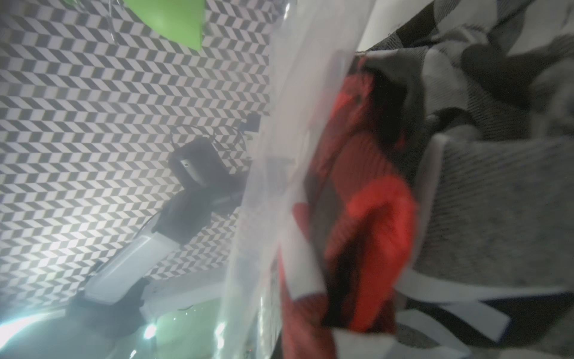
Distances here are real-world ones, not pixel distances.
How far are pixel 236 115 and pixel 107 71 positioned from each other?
0.291m

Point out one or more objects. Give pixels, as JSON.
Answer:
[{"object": "red shirt", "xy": [372, 217]}]

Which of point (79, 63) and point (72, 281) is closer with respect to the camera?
point (79, 63)

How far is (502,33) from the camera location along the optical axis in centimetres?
9.3

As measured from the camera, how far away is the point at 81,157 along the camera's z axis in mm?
491

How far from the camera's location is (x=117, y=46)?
0.443m

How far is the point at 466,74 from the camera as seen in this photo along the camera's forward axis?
0.085 m

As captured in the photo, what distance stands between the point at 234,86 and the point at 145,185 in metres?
0.363

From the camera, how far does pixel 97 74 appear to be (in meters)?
0.448

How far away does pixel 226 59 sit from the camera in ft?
1.754

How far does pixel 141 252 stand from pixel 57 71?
406 millimetres

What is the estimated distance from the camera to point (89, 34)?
421mm

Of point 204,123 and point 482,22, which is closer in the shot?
point 482,22

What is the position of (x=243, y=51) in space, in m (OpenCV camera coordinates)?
(-0.135, -0.335, 0.541)

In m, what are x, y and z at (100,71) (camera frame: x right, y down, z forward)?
(-0.433, -0.234, 0.448)

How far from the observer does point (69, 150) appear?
477 mm

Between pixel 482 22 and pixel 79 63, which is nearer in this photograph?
pixel 482 22

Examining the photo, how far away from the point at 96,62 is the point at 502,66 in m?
0.663
